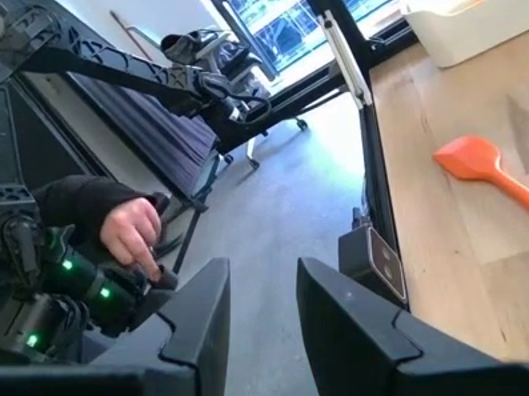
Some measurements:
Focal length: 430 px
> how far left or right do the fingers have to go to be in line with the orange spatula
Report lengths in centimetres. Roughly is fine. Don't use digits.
Right by nineteen centimetres
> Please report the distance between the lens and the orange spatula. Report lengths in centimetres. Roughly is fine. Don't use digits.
Thirty-six centimetres
